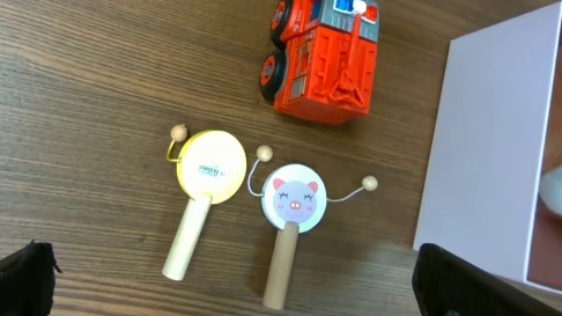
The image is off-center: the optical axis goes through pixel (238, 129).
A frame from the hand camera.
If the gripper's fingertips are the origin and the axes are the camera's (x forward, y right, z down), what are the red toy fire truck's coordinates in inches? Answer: (5.1, 1.9, -2.6)
